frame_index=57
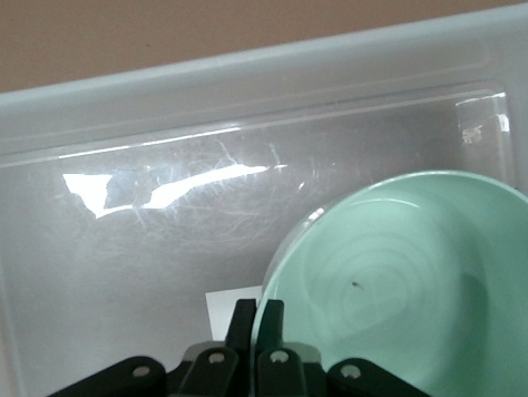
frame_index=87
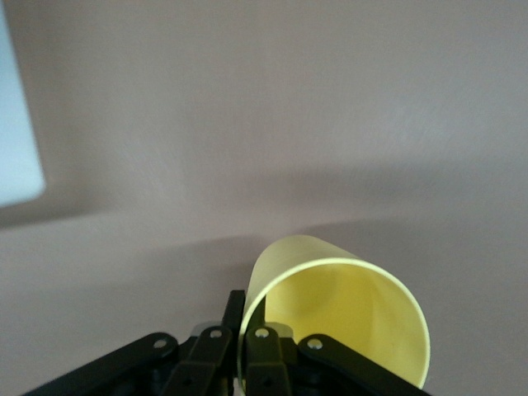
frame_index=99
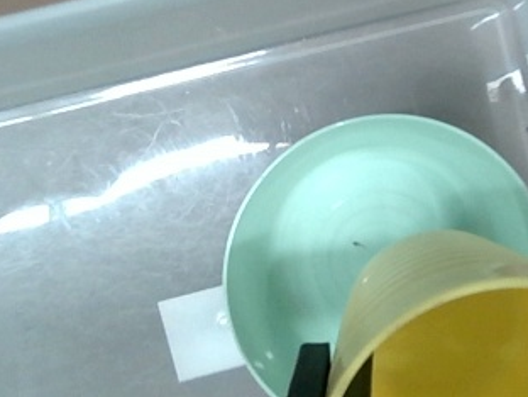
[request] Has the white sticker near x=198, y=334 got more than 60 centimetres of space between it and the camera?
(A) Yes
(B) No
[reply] B
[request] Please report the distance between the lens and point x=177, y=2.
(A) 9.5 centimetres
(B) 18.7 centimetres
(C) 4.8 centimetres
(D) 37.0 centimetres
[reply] B
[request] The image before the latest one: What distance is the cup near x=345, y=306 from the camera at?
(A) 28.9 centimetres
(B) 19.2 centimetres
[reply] B
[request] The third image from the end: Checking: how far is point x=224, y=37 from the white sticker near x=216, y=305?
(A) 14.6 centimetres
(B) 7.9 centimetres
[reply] A
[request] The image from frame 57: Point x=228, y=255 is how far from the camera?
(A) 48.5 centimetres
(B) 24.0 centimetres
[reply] B
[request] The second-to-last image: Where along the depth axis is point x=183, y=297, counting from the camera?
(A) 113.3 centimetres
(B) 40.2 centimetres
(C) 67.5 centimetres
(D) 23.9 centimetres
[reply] D
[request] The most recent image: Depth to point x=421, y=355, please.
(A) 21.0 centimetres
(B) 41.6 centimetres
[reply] A
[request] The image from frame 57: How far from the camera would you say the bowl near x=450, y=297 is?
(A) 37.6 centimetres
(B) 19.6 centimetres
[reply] B
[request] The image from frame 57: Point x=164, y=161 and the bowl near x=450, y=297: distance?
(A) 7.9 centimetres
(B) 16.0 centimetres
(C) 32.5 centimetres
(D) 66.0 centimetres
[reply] B
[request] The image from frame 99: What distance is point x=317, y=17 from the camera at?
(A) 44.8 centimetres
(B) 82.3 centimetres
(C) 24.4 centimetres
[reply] C
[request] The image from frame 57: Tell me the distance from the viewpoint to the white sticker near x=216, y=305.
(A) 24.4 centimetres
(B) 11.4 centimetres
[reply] A
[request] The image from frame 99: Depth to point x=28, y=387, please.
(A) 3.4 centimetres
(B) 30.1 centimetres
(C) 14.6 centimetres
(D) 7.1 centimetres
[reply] B
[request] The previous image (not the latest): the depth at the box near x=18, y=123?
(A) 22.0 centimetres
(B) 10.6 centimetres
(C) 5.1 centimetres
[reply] A
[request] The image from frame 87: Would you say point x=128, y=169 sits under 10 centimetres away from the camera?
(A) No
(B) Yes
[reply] A
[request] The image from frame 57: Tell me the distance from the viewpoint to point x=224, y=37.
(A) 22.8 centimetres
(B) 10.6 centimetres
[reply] A
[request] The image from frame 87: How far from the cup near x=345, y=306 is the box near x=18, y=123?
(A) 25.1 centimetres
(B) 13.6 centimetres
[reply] A
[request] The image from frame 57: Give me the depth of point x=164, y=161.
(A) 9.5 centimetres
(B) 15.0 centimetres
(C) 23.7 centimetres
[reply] C
